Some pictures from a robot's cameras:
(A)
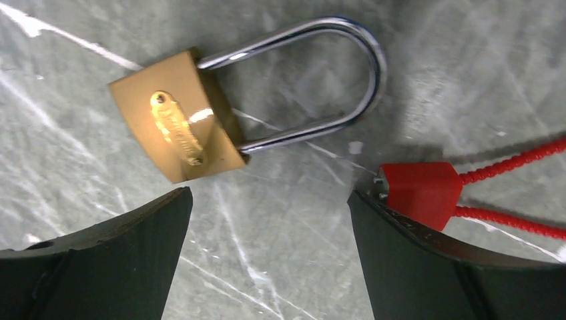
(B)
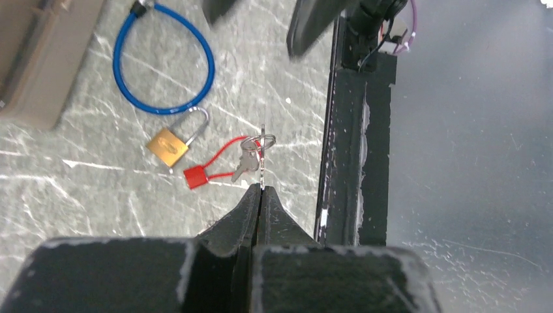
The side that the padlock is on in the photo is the left.
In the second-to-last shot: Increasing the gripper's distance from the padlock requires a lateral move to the right.
